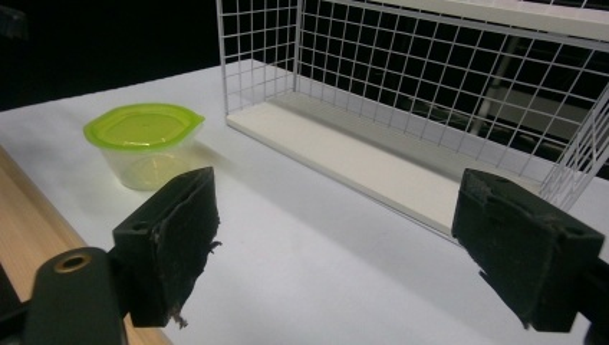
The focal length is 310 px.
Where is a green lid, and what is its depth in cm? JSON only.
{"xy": [138, 127], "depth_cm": 31.8}
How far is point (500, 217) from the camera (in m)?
0.073
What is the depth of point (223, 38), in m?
0.411
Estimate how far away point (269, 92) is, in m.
0.572
